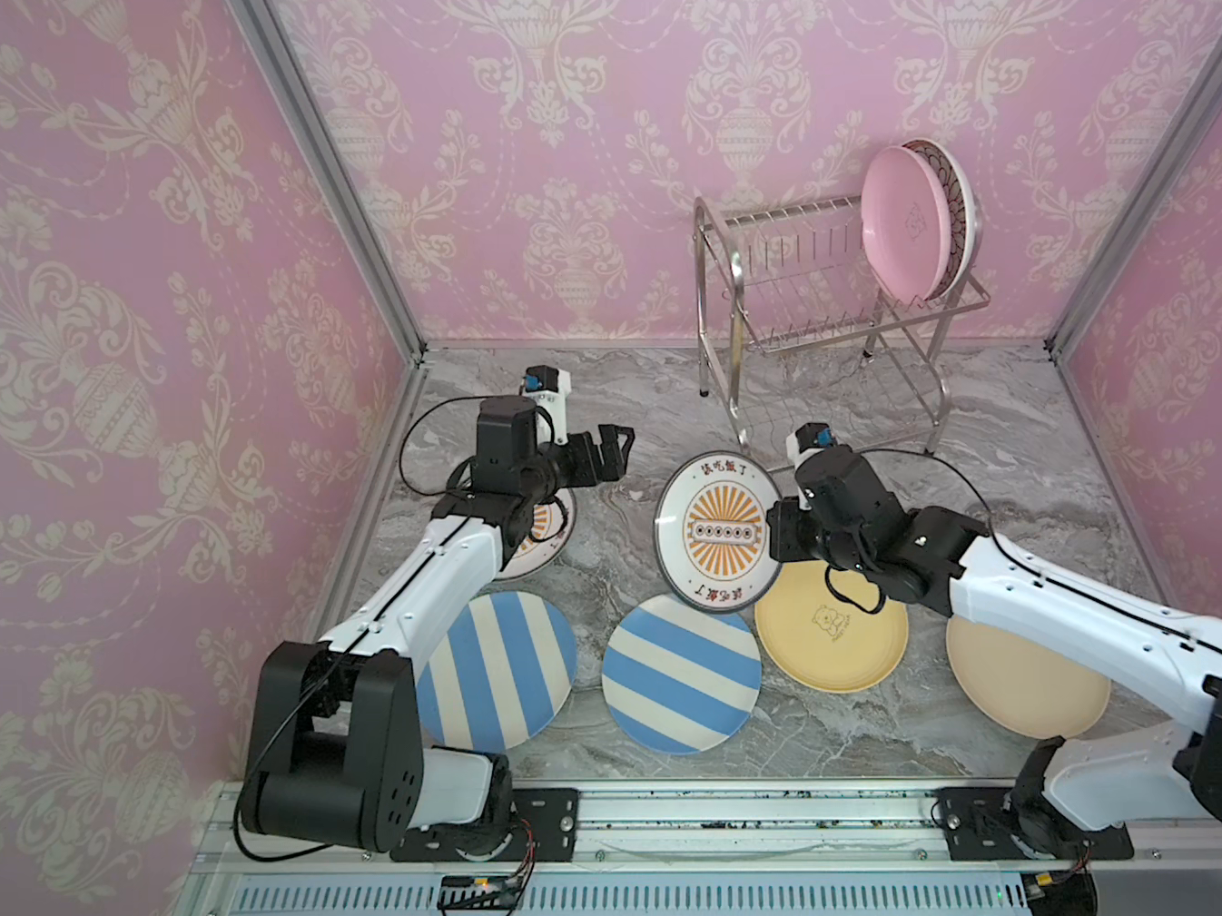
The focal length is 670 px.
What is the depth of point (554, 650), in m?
0.88
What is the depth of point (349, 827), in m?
0.42
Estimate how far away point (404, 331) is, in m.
1.23
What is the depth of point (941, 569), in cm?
54.5
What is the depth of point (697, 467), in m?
0.88
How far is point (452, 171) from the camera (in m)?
1.01
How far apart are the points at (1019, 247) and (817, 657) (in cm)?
73.7
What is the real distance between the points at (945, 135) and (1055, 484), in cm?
55.3
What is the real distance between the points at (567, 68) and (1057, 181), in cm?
73.1
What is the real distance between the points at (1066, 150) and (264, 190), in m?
1.10
